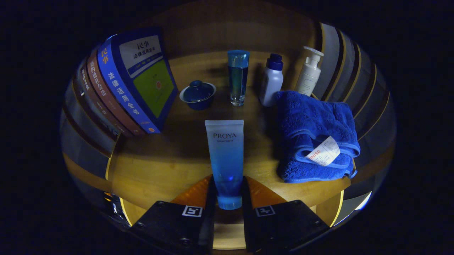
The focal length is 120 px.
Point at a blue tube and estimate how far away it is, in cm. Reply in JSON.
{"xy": [224, 130], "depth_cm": 9.8}
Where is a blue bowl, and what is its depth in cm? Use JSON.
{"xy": [199, 105], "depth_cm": 23.3}
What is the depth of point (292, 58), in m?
0.203
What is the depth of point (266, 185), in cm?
14.7
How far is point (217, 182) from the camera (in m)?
0.114
